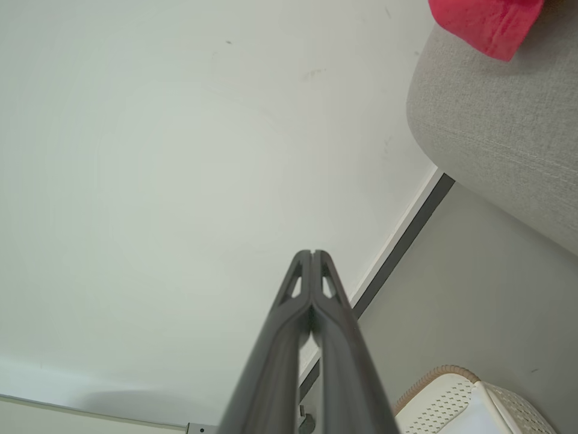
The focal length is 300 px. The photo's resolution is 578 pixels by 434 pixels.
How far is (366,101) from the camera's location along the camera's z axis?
0.627 m

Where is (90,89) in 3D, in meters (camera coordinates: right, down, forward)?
(-0.374, -0.240, 0.595)

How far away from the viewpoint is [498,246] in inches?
20.99

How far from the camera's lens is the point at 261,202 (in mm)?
713

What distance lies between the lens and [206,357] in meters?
0.928

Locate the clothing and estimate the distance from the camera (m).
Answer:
(485, 21), 0.184 m

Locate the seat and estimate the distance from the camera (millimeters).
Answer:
(563, 132), 172 millimeters

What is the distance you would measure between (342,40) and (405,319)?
63.7 cm

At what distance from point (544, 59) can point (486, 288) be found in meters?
0.470

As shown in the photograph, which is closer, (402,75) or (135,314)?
(402,75)

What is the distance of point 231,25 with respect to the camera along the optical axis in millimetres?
560

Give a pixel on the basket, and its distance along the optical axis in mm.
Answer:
[443,398], 424 mm

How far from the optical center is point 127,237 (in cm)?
73.4

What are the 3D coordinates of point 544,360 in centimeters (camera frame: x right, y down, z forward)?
(38.7, 21.6, 38.8)

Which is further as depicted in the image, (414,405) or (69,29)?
(69,29)

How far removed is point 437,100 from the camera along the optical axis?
1.044ft

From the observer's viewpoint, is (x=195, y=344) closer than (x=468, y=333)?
No

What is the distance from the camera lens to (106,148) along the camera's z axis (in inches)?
25.32

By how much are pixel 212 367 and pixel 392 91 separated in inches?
37.33

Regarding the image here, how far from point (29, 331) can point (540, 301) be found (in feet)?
4.028
